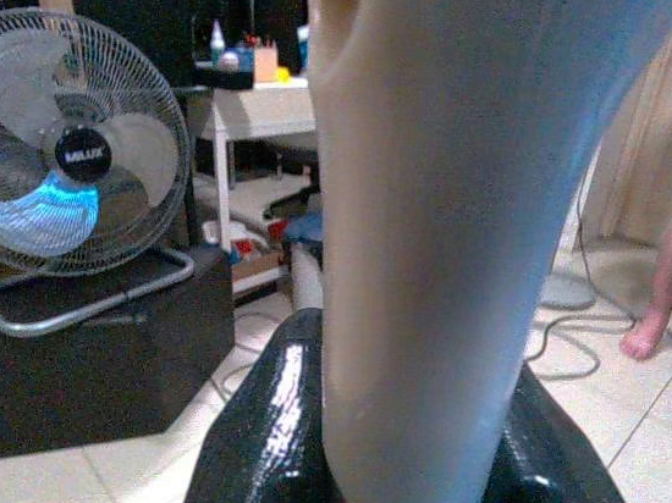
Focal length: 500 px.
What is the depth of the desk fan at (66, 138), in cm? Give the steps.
Real size: about 51.3 cm
Edge pixels: (62, 13), (72, 322)
Size in pixels = sqrt((72 - 62)^2 + (322 - 13)^2) = 309 px
Depth = focal length * real size / size in pixels = 500 * 51.3 / 309 = 83.0 cm
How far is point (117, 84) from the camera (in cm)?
86.8
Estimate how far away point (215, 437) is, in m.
0.063
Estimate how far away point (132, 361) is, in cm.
93.6
